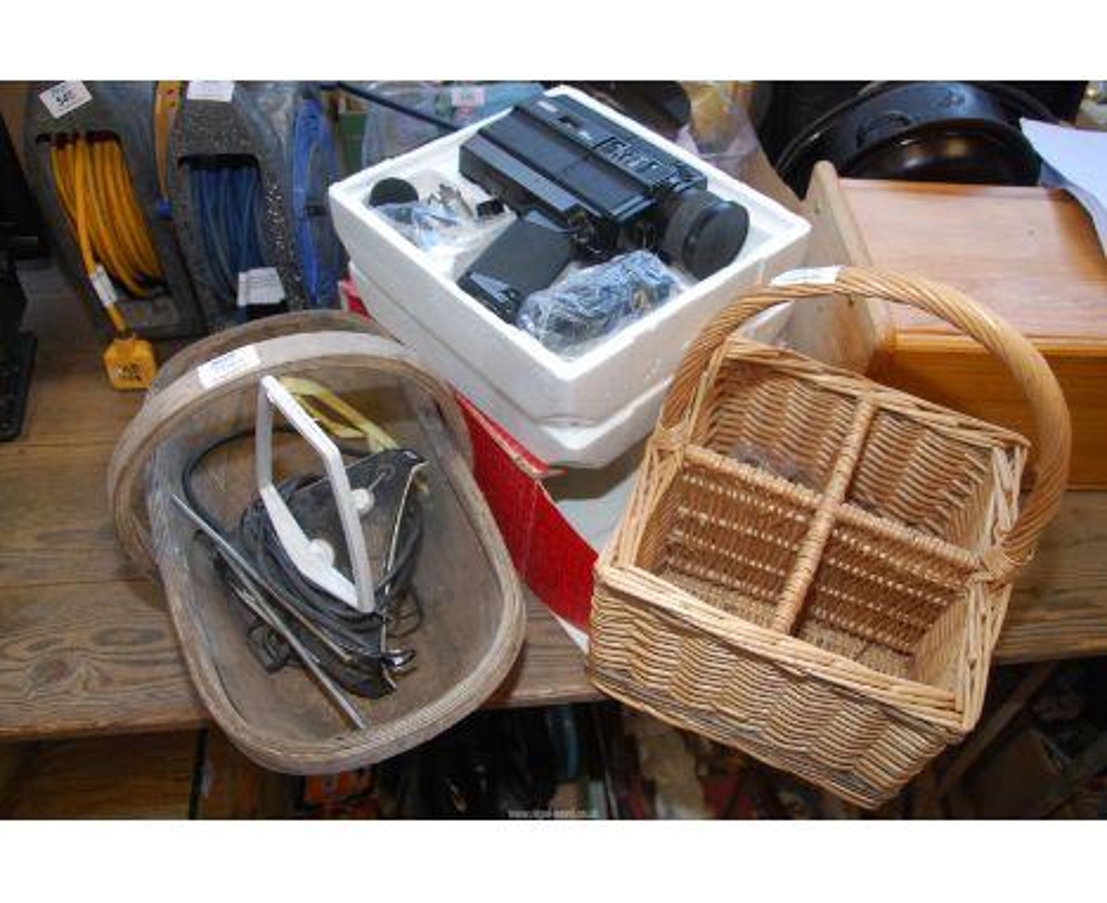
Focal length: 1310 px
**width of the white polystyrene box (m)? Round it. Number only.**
0.32

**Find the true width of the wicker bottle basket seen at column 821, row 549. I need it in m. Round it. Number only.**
0.30

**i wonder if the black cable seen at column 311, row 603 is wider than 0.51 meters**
nope

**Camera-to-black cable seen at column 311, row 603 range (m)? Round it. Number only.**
0.95

